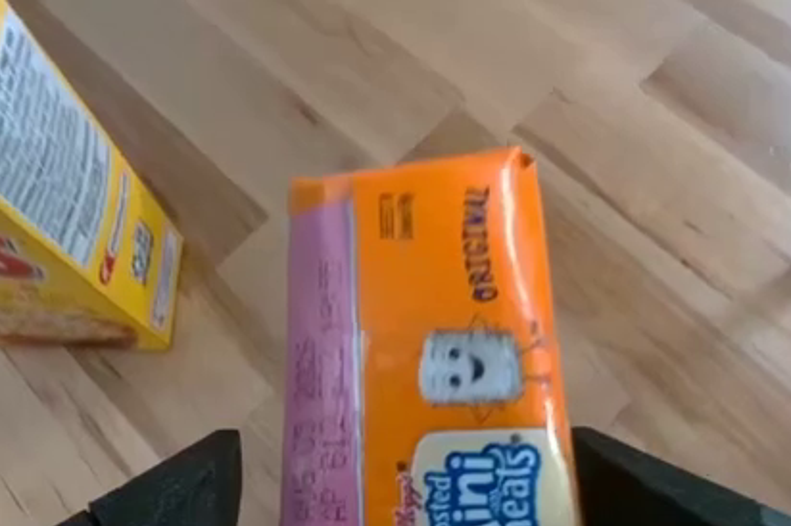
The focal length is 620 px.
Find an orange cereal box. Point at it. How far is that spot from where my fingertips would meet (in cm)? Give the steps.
Where the fingertips would meet: at (409, 452), depth ≈ 10.9 cm
Orange cereal box: at (425, 402), depth ≈ 8.6 cm
Forward = object depth - fingertip depth = 8.6 - 10.9 = -2.3 cm
Right of the fingertips ≈ 0.0 cm
Down from the fingertips ≈ -1.1 cm
Total distance = √(forward² + right² + down²) = √((-2.3)² + 0.0² + (-1.1)²) = 2.5 cm
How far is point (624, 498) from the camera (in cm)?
8.5
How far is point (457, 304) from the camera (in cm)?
8.9
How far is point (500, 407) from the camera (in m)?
0.085
